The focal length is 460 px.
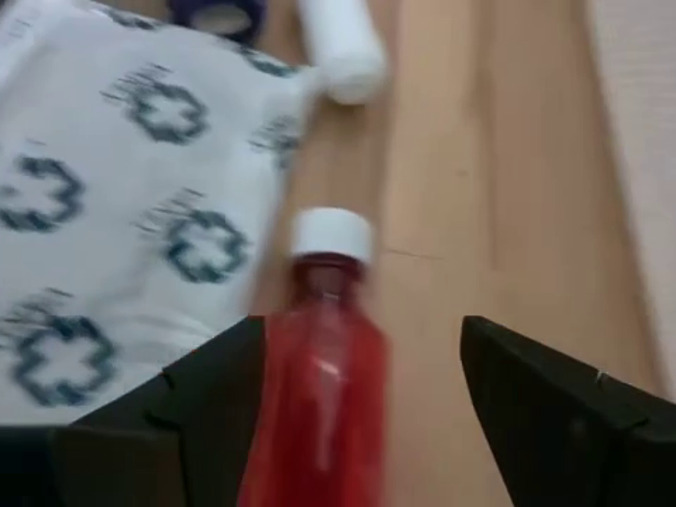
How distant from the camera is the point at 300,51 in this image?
8.81 inches

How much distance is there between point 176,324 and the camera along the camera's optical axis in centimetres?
13.4

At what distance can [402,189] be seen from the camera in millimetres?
200

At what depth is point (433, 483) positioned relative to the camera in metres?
0.157

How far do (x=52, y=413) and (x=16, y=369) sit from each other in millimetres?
15

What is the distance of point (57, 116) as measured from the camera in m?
0.145

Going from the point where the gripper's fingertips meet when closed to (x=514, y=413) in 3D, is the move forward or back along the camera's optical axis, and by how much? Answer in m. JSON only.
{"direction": "back", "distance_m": 0.028}

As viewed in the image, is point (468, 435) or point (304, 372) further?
point (468, 435)

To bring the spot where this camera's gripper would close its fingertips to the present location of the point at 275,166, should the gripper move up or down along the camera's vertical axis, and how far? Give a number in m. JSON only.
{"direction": "up", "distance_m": 0.050}

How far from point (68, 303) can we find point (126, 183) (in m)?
0.041

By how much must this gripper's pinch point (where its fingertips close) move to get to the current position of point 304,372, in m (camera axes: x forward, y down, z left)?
(0.025, 0.016, 0.016)

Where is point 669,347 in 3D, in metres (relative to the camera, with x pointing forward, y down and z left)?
(0.180, 0.036, -0.128)

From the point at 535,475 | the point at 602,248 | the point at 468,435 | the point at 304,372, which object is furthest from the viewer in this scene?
the point at 602,248

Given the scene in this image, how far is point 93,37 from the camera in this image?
0.524 feet

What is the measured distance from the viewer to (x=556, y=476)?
0.231 feet

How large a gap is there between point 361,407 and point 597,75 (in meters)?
0.209

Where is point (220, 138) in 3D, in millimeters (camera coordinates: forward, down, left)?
(157, -40, 41)

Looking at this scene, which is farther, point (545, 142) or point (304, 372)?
point (545, 142)

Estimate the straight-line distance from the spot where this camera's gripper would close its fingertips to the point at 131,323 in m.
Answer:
0.069

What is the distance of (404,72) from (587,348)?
149mm

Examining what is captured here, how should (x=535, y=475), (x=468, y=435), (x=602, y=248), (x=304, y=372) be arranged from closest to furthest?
(x=535, y=475)
(x=304, y=372)
(x=468, y=435)
(x=602, y=248)

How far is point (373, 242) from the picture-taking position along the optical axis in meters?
0.189

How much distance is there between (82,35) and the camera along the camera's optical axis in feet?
0.521

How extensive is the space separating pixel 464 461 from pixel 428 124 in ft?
0.471

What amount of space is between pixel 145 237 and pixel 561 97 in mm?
204

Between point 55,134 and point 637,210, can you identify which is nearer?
point 55,134

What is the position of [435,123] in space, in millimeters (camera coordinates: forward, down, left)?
(215, -61, -45)
